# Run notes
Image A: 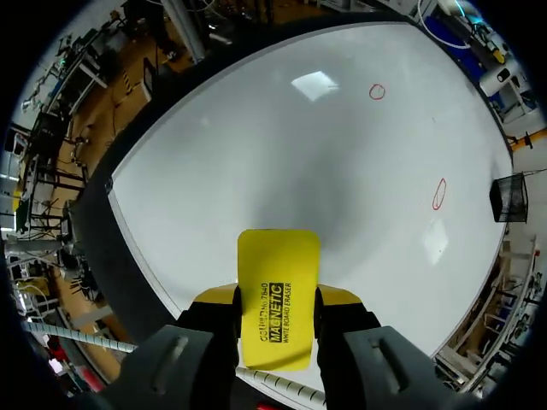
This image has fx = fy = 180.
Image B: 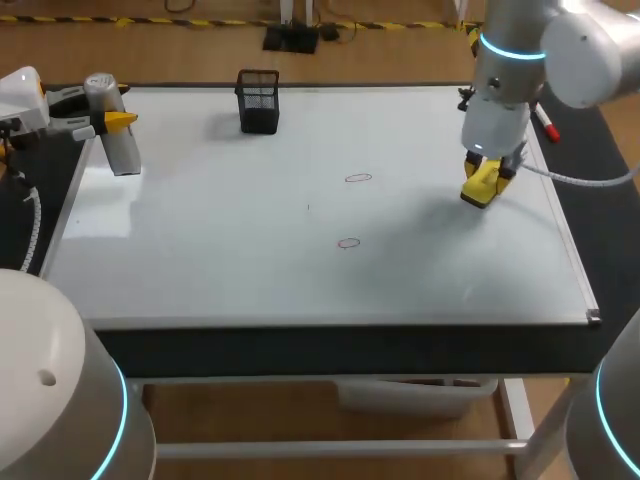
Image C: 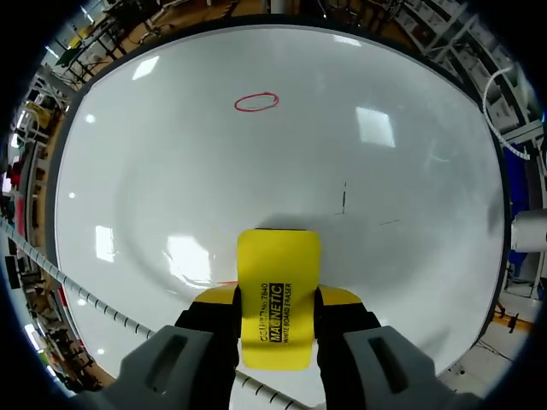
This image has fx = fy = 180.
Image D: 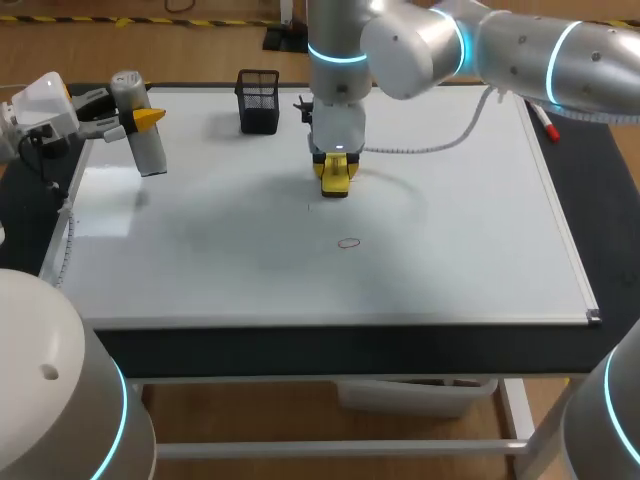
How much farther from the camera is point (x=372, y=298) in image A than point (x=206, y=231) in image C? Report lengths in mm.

32 millimetres.

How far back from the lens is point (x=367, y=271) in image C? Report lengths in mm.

128 millimetres.

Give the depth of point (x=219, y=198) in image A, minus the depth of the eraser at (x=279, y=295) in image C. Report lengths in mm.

82 millimetres.

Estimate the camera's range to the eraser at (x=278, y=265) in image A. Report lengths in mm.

92 millimetres.

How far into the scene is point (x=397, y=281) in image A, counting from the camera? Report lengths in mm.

160 millimetres.

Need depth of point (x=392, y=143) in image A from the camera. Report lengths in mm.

171 millimetres.

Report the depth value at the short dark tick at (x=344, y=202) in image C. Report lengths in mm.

131 millimetres.

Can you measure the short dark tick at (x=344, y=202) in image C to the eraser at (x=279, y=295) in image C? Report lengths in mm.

83 millimetres.

